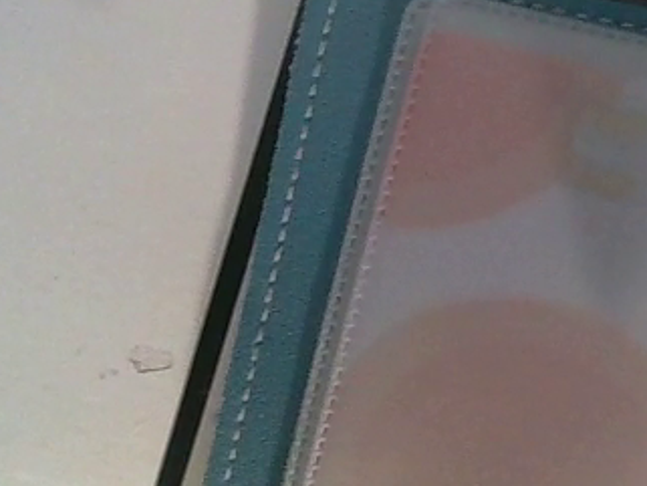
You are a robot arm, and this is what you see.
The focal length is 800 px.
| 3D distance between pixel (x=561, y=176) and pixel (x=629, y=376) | 1.1 in |
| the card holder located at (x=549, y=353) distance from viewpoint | 4.1 in |
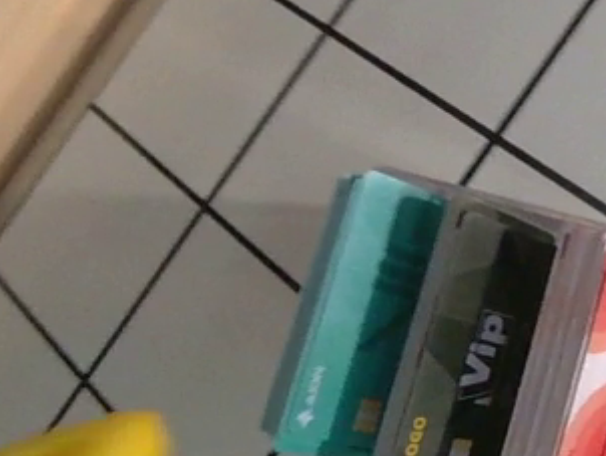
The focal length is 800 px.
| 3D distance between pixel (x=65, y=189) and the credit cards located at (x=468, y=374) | 10.1 in |
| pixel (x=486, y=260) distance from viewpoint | 9.5 in |
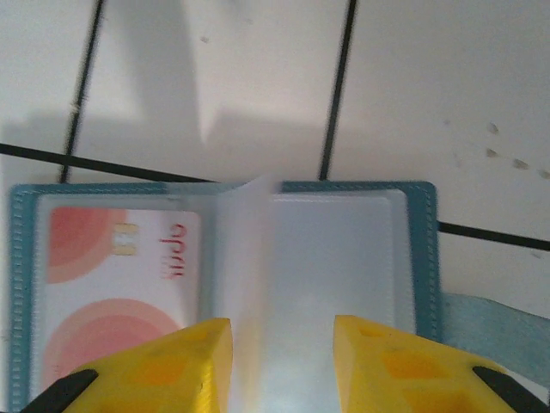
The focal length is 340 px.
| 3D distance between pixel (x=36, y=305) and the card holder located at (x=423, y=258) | 5.6 in |
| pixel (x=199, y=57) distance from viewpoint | 5.3 in |
